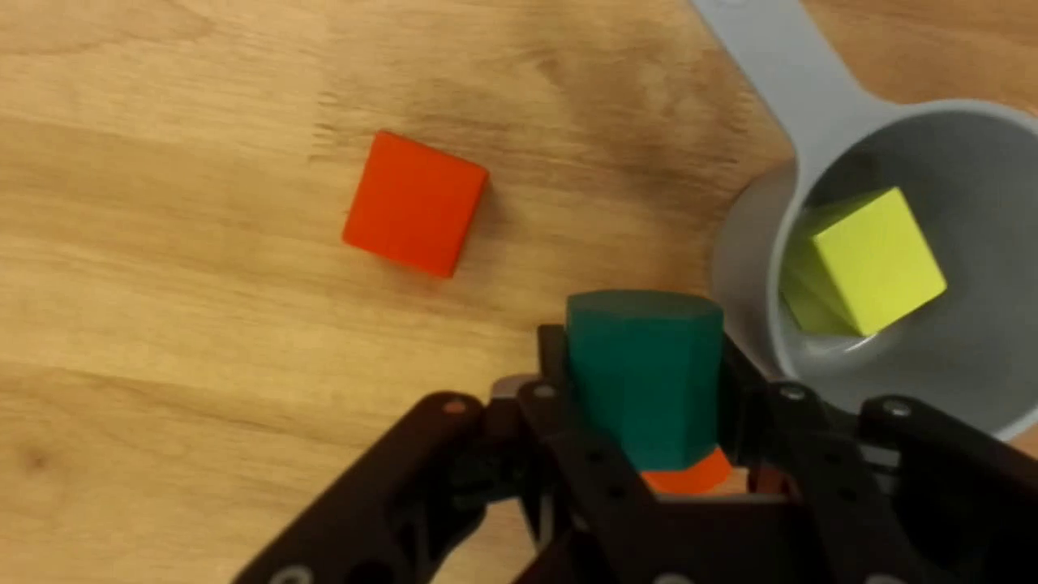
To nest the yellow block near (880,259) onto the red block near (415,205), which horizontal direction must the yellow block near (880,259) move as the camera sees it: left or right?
left
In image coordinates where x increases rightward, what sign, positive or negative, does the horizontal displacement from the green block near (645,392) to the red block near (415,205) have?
negative
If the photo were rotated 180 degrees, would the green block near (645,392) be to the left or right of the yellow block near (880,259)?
right
